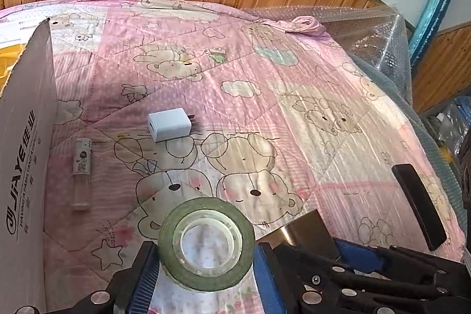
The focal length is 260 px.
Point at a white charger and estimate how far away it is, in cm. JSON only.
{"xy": [169, 124], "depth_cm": 28.2}
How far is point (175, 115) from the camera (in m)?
0.29
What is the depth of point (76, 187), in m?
0.23
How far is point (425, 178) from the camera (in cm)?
40.6
